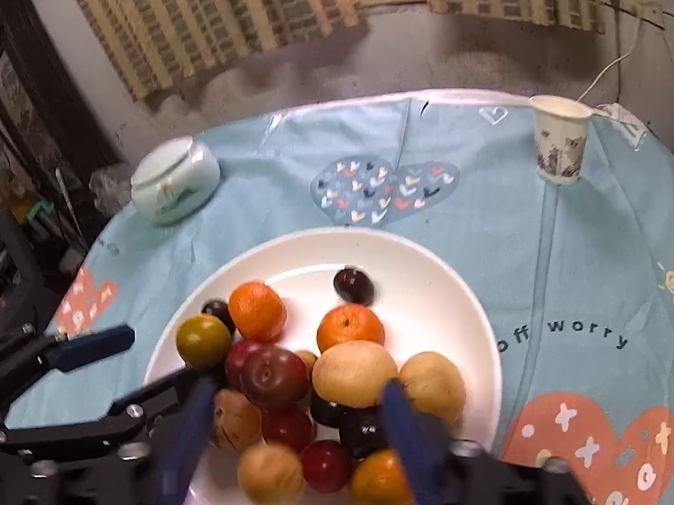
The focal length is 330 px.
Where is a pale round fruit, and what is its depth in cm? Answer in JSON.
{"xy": [351, 376], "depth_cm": 16.2}
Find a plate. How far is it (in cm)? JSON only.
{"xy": [425, 306], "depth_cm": 22.2}
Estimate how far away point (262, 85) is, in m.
0.925
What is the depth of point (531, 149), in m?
0.285
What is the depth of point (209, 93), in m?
0.992
